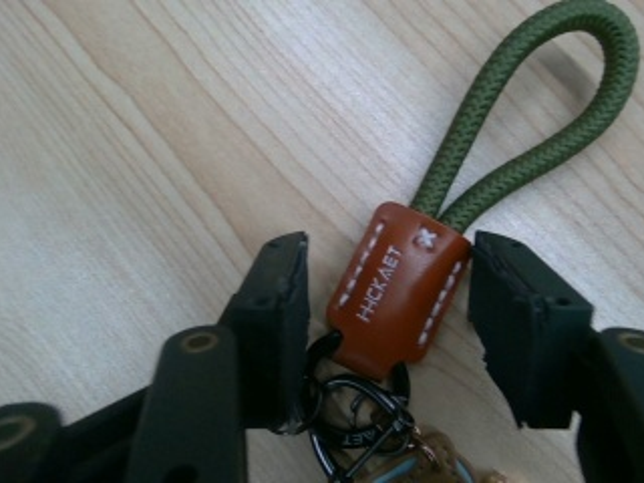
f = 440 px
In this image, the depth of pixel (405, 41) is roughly 11.8 cm.
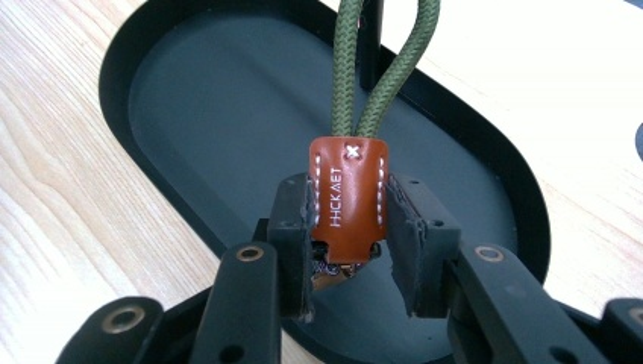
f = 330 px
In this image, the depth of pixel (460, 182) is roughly 19.8 cm.
